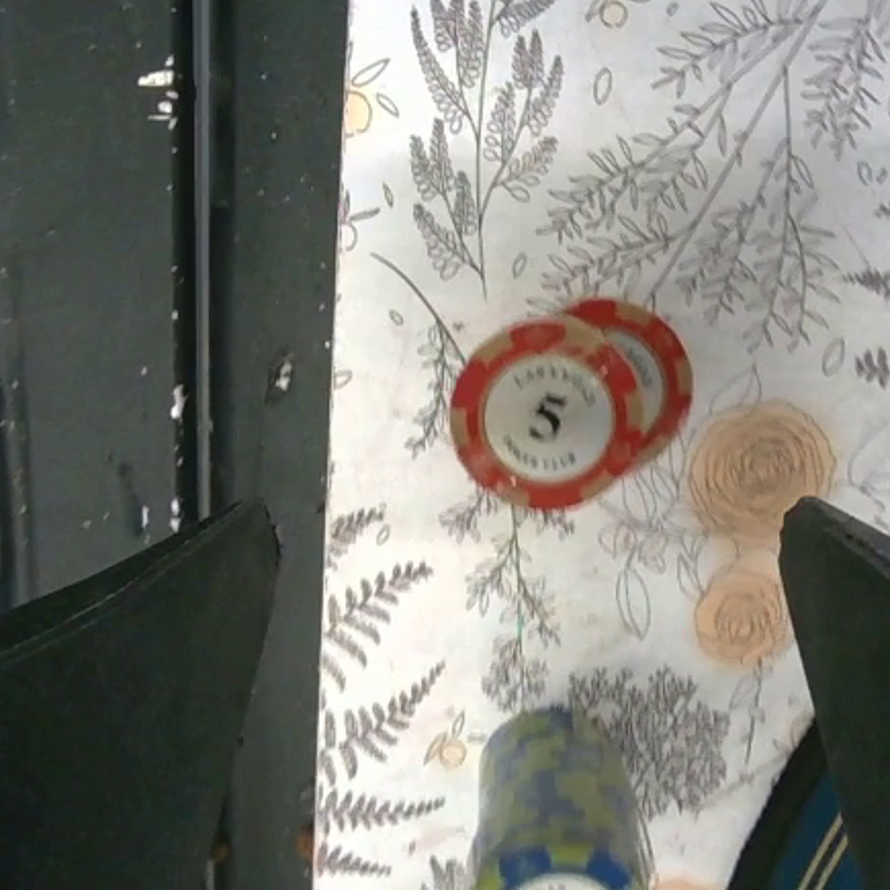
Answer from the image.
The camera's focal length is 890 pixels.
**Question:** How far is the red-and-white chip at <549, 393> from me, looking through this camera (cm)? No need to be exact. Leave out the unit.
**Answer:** 18

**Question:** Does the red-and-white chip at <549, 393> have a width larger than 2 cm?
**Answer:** Yes.

